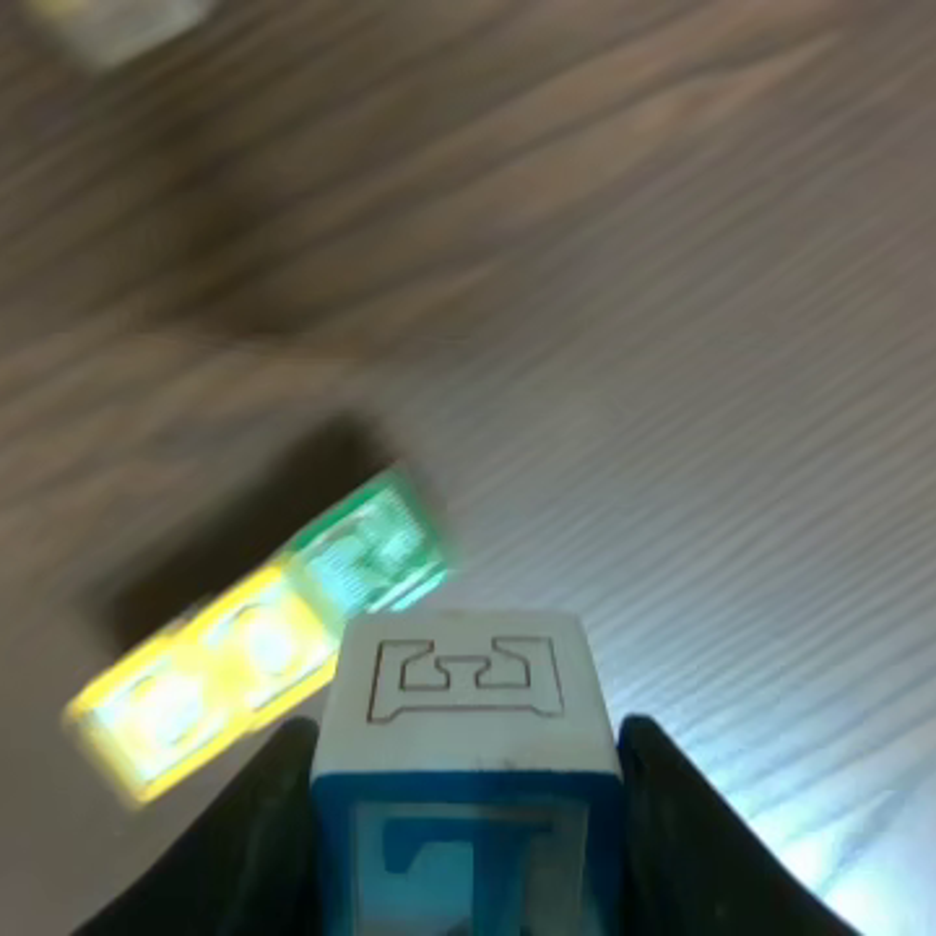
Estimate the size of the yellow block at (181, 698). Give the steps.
True span ≈ 6.1 cm
Opposite edges: (94, 755), (313, 614)
Span in the image = √((313 - 94)² + (755 - 614)²) = 260 px
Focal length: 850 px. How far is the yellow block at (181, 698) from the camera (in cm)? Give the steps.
Distance from the camera = focal length · true span / span in the image = 850 · 6.1 / 260 = 19.9 cm
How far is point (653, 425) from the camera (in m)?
0.22
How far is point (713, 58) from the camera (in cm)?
21.8
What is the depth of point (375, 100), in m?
0.22
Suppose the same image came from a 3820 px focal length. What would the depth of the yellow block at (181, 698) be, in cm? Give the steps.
Distance from the camera = focal length · true span / span in the image = 3820 · 6.1 / 260 = 89.6 cm
